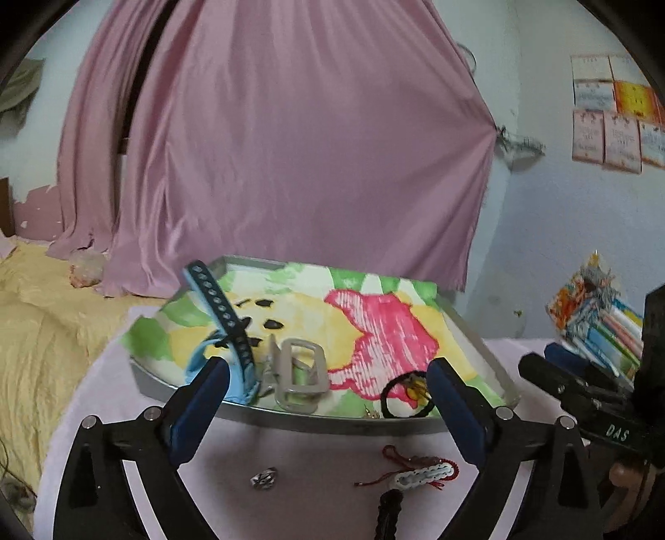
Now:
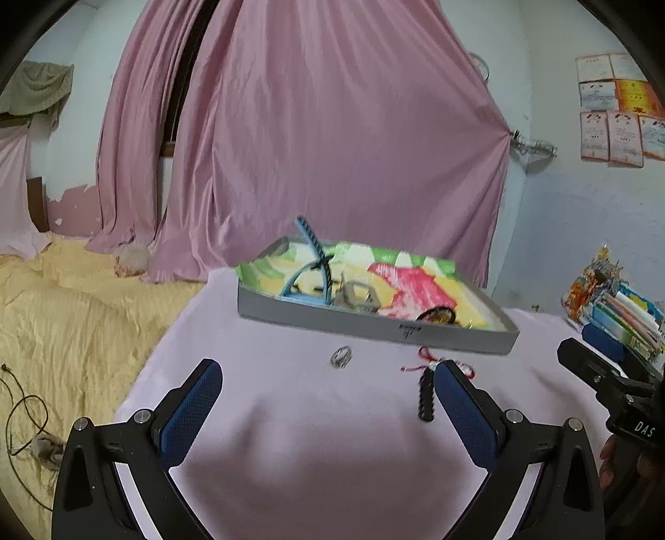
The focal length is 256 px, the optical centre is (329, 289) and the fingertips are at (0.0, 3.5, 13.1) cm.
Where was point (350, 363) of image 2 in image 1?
[279, 484]
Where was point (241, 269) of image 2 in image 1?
[135, 332]
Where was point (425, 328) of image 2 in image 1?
[391, 424]
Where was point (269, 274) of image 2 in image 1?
[187, 321]
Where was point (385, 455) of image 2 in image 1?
out of view
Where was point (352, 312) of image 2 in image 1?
[279, 411]
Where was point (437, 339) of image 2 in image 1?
[408, 430]
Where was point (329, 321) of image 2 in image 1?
[249, 417]
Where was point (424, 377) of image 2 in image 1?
[385, 502]
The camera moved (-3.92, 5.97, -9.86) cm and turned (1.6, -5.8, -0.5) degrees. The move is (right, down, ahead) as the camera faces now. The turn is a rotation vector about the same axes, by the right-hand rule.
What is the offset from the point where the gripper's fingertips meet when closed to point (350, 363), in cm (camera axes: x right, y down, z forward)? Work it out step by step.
In image 1: (279, 484)
Lens distortion: too large to triangulate
Depth ~ 22.7 cm
Right of the camera ~ 2.0 cm
Down from the camera ~ 6.8 cm
From the fingertips = (right, down, depth) - fingertips = (2.0, 6.8, 22.7) - (0.0, 3.5, 13.1) = (2.0, 3.3, 9.6) cm
Is that point where the fingertips would close? no
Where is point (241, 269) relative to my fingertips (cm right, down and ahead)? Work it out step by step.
In image 1: (135, 332)
Lens distortion: too large to triangulate
Depth ~ 26.3 cm
Right of the camera ~ -9.4 cm
Down from the camera ~ -2.2 cm
From the fingertips = (right, down, depth) - fingertips = (-9.4, -2.2, 26.3) - (0.0, 3.5, 13.1) = (-9.4, -5.7, 13.2) cm
Is that point where the fingertips would close? no
